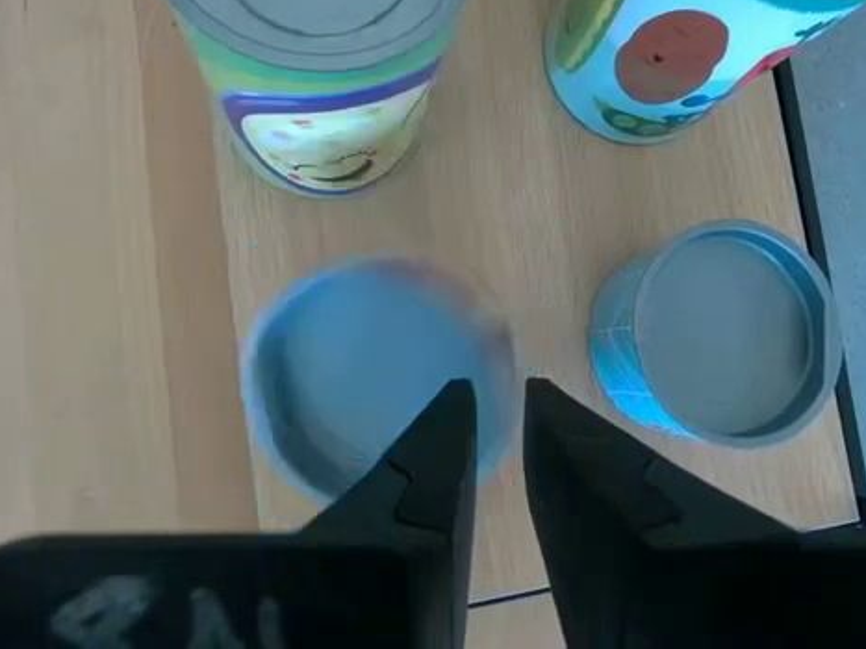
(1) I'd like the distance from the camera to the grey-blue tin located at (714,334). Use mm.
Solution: 169 millimeters
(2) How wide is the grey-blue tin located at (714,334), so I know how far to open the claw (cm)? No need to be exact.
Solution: 7 centimeters
